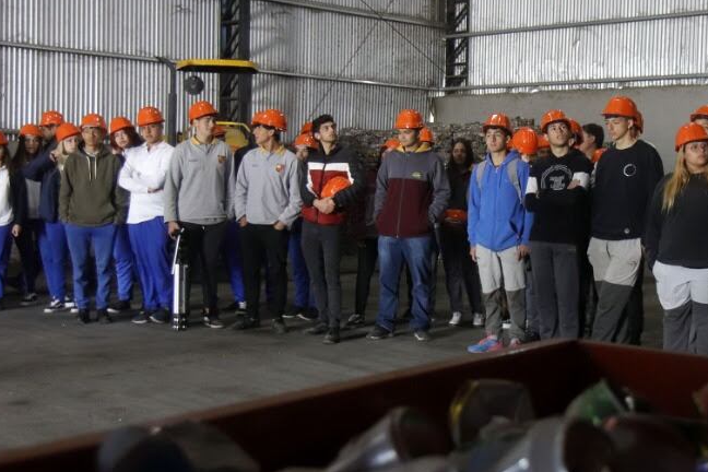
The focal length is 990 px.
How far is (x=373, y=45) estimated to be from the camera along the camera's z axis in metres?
18.9

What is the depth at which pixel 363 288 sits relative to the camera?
30.8ft

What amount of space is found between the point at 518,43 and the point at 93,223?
11192 mm

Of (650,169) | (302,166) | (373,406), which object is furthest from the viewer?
(302,166)

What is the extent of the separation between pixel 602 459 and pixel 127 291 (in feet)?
28.1

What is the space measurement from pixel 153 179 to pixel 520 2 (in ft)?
36.8

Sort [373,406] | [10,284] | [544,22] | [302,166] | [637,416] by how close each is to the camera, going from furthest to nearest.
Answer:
[544,22]
[10,284]
[302,166]
[373,406]
[637,416]

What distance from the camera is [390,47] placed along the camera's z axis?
19.2 m

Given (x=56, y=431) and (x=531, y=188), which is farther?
(x=531, y=188)

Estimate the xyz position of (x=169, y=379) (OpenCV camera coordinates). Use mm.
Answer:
(-1174, 928, 6649)

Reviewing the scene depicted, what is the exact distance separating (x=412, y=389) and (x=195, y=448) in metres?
0.58

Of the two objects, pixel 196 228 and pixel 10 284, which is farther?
pixel 10 284

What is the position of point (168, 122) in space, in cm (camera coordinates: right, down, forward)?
(-287, -178, 1610)

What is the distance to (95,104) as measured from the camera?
1588cm

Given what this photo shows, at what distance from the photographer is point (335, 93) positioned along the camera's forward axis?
1844cm

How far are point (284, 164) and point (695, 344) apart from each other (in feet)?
13.2

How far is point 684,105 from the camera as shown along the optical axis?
50.1 feet

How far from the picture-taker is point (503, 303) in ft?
25.7

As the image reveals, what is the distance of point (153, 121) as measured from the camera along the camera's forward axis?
9.10 m

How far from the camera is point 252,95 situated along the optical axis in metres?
17.5

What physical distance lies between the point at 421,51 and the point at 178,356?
1316 centimetres

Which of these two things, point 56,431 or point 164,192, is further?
point 164,192

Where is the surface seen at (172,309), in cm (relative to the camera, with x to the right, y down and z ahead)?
(-158, 65, 907)
